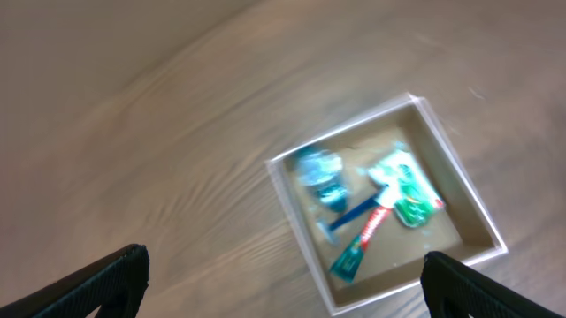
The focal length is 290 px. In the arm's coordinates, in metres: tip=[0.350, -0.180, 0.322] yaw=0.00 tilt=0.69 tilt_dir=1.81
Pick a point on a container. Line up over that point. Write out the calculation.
Container: at (461, 233)
Spot straight below the gripper: (326, 231)
Gap right in the picture ≈ 0.171 m
Gap up in the picture ≈ 0.001 m
Picture right, in the arm's axes = (cos(yaw), sin(yaw)) = (cos(0.00), sin(0.00)) = (1.000, 0.000)
Picture up, in the arm's axes = (-sin(yaw), cos(yaw)) = (0.000, 1.000)
Move = gap right * picture right + gap up * picture up = 0.171 * (1.000, 0.000) + 0.001 * (0.000, 1.000) = (0.171, 0.001) m
Goal = tip + move = (0.350, -0.180) + (0.171, 0.001) = (0.521, -0.179) m
Length of the move = sqrt(0.171^2 + 0.001^2) = 0.171 m
Lined up already (within 0.02 m)? 0.171 >= 0.02, so no
